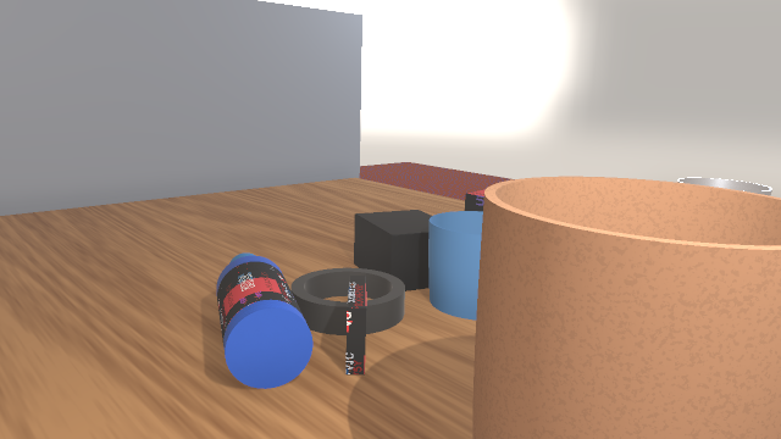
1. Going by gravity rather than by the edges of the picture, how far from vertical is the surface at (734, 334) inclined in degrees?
0
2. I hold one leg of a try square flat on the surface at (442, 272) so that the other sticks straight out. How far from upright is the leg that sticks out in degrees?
87
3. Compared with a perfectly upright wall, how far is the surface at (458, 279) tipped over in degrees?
3
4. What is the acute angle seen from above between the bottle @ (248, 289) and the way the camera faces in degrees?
19
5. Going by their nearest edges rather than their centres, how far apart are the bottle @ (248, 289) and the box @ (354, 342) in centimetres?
2.3
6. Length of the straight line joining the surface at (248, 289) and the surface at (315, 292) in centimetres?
12.9
